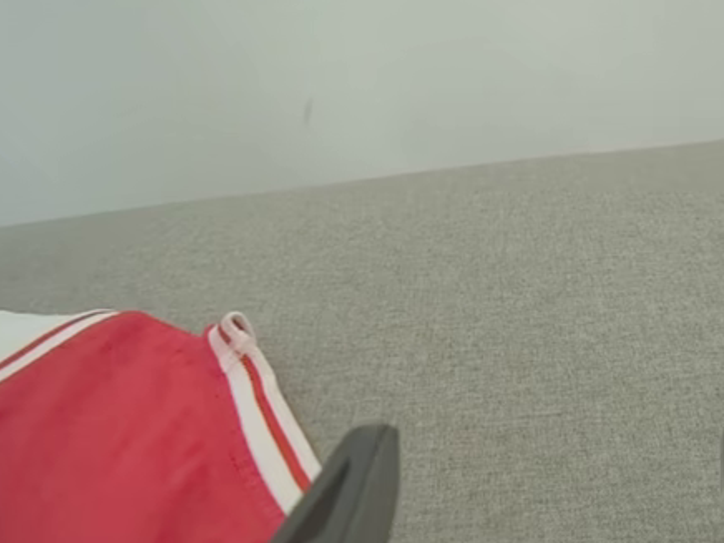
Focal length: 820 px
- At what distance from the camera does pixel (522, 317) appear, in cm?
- 28.4 cm
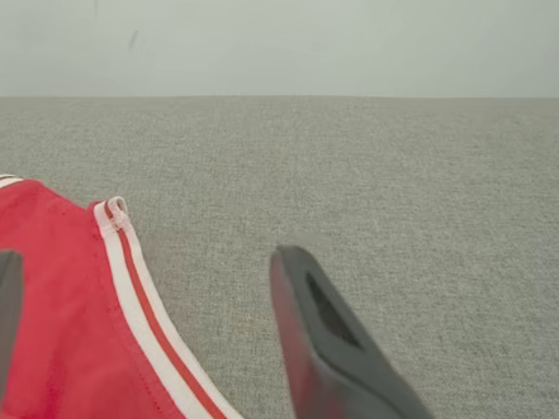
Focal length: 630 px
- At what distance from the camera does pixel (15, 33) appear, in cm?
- 58.5 cm
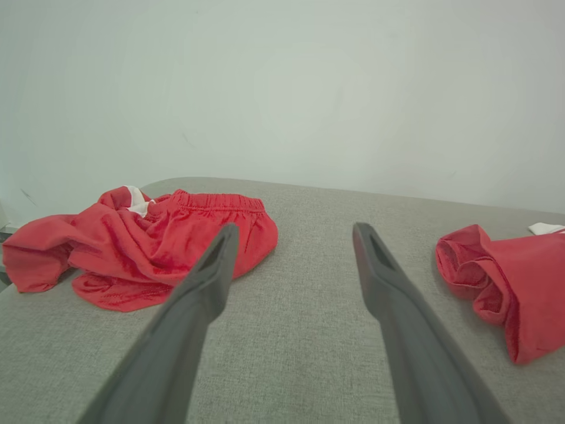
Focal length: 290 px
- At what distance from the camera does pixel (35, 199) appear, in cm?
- 76.4 cm
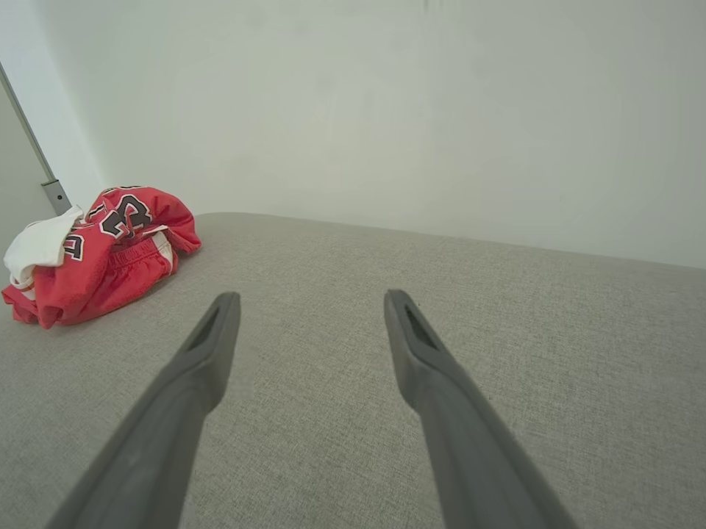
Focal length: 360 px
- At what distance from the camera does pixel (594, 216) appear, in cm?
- 48.1 cm
